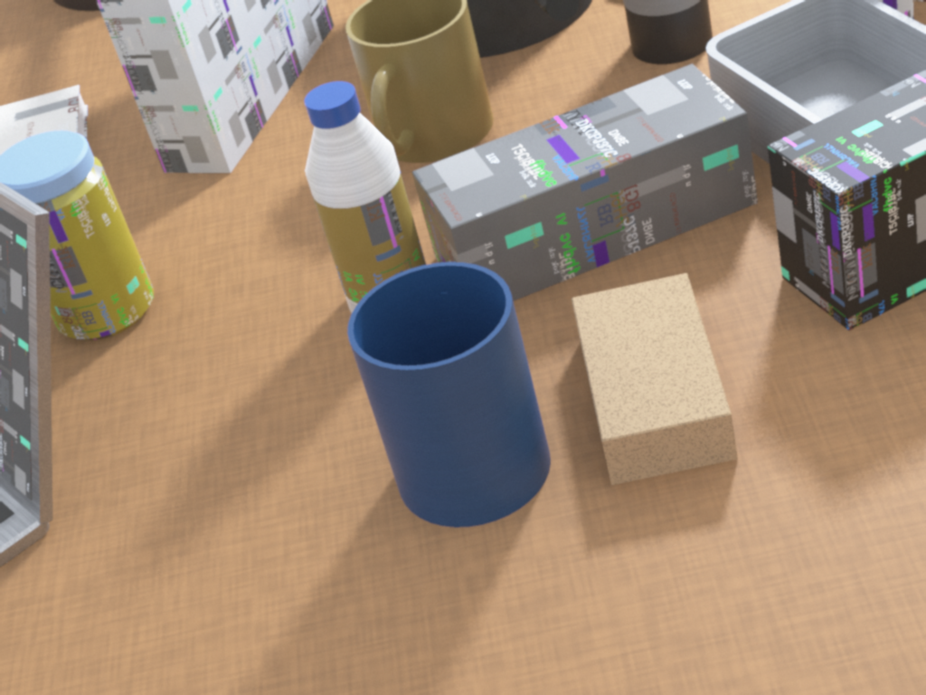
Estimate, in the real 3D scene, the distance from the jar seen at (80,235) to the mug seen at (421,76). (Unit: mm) 255
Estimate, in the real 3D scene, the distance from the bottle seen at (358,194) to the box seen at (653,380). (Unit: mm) 211
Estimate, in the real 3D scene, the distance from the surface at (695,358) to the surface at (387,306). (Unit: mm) 168
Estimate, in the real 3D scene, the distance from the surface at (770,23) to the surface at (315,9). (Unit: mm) 390
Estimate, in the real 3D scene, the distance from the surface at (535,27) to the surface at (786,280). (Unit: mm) 366
